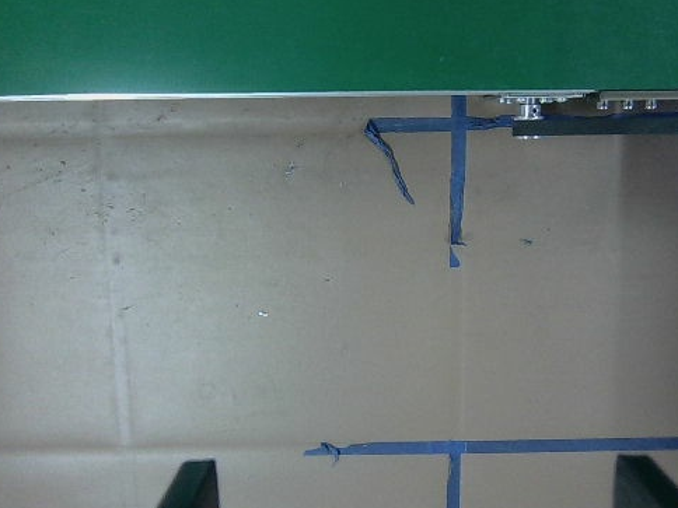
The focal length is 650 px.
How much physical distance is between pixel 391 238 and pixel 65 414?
0.906 ft

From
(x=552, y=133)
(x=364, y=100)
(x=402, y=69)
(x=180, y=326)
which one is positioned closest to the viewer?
(x=402, y=69)

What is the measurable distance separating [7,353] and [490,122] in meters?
0.39

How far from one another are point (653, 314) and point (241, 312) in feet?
0.98

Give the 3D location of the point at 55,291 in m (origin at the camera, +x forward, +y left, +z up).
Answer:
(0.480, 0.205, -0.027)

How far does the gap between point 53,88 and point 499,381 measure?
0.35 meters

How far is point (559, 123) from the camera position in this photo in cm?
39.5

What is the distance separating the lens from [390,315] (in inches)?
18.65

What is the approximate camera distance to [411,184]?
456mm

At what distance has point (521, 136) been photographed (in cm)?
40.7

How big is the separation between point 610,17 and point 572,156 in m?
0.11

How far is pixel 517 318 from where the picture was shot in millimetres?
470

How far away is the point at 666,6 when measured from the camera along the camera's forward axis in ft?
1.19

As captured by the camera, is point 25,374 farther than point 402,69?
Yes

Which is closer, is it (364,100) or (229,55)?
(229,55)

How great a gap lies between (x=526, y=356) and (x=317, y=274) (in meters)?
0.16

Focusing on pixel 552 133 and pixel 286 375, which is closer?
pixel 552 133

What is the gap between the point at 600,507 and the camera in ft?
1.62

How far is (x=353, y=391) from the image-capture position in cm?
48.4

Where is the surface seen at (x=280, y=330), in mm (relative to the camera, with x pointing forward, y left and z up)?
(479, 42, -56)

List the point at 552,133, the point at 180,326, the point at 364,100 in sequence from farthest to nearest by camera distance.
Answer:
the point at 180,326 → the point at 364,100 → the point at 552,133

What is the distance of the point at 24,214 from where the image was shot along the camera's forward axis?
470 mm

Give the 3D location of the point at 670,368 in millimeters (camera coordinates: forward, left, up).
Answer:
(473, -244, -85)
